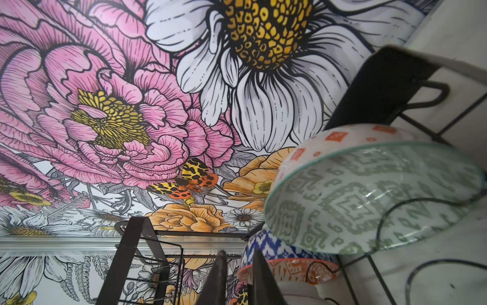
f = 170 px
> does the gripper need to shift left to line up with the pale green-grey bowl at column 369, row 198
no
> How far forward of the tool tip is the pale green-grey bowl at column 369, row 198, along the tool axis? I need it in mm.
57 millimeters
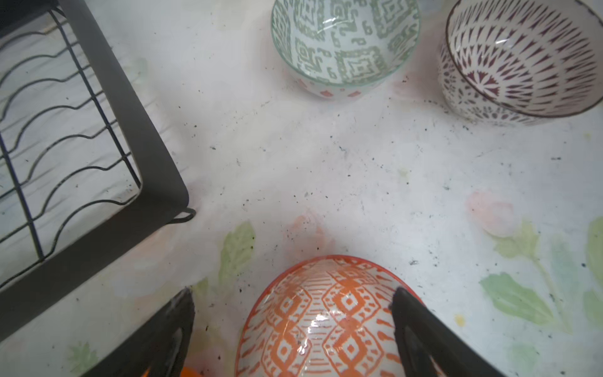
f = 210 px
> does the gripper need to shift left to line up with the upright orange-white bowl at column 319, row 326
no
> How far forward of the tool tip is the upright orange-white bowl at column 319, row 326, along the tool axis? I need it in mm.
37 millimeters
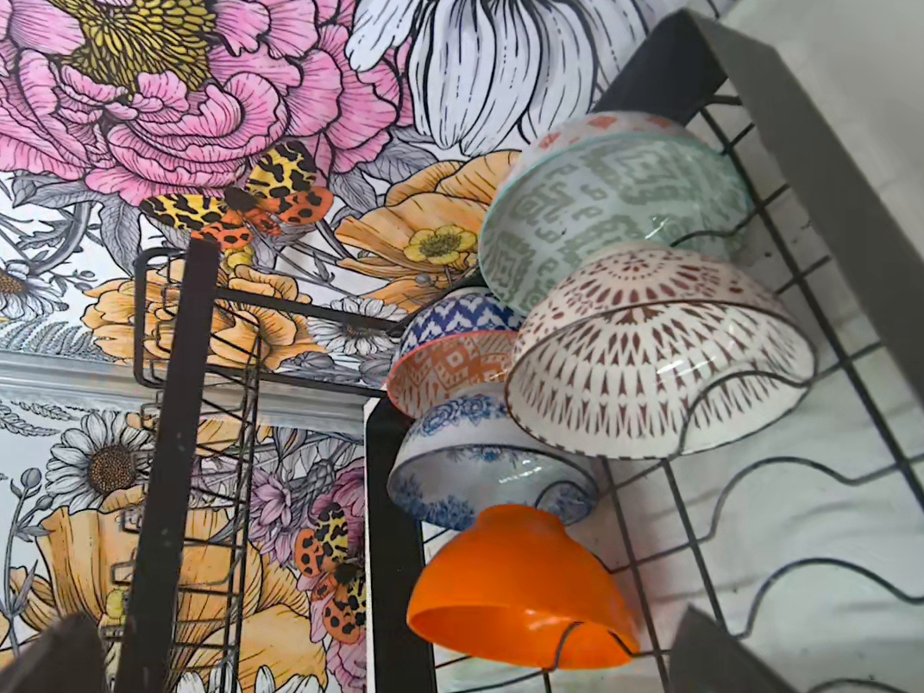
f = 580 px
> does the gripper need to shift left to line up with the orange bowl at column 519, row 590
no
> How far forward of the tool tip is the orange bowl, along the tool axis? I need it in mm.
117 millimeters
